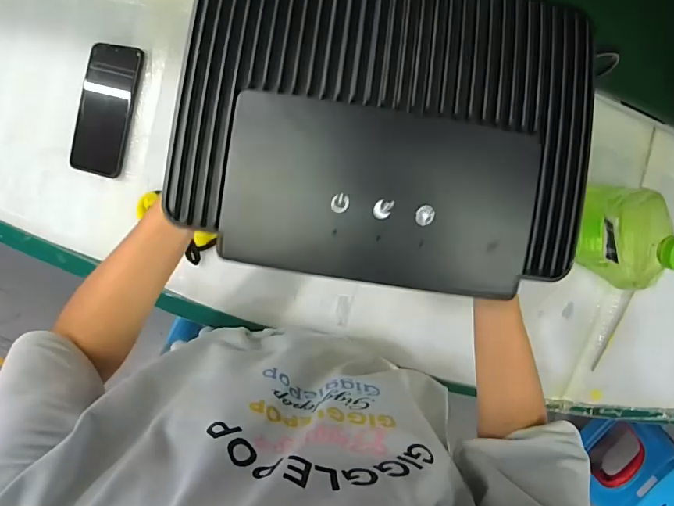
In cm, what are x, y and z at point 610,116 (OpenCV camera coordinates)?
(36.1, -16.3, 53.1)

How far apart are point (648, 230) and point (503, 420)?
24.7 centimetres

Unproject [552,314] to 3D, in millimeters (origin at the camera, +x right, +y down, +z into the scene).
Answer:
(290, 89, 596)

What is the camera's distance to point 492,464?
341mm

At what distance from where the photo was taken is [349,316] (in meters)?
0.593

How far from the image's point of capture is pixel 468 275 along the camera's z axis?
0.206 metres

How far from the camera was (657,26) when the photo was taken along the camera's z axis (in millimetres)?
595

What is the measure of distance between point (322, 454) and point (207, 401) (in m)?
0.087

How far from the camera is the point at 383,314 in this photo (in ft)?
1.988

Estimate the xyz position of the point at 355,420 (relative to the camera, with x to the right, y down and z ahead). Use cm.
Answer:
(1.5, 11.4, 31.3)

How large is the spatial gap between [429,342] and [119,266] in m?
0.408

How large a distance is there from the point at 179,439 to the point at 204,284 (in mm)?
341

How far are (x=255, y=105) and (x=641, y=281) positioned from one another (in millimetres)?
447

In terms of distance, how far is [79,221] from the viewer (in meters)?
0.553

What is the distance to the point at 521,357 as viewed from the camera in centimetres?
36.7

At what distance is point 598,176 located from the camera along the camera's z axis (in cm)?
53.6

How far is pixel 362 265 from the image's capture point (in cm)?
20.4
